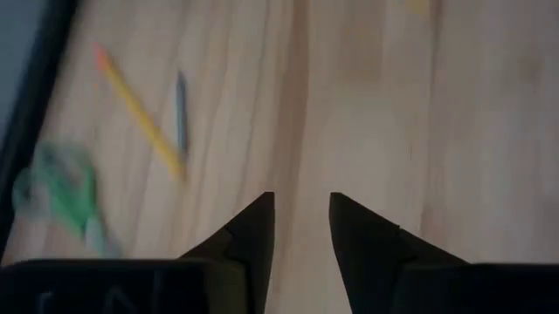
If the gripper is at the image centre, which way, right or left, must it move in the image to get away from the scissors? right
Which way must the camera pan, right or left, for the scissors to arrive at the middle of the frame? left
